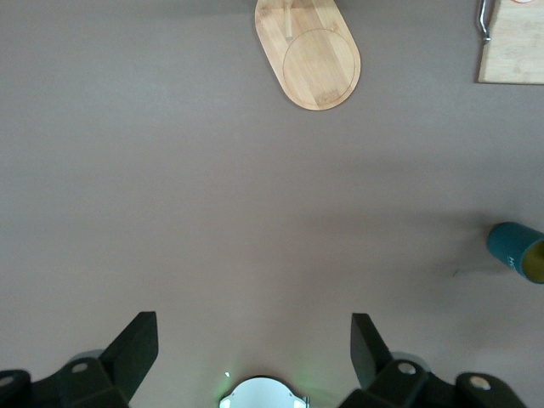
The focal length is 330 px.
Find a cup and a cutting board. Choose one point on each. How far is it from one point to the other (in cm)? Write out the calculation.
Cup: pixel (516, 244), depth ~ 55.2 cm
Cutting board: pixel (304, 36), depth ~ 53.8 cm
Gap across the image ~ 49.7 cm
Depth gap = 55.2 - 53.8 = 1.4 cm
Distance = sqrt(gap across the image**2 + depth gap**2) = sqrt(49.7**2 + 1.4**2) = 49.7 cm
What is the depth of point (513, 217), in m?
0.62
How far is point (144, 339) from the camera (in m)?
0.14
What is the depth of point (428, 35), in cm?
54.1
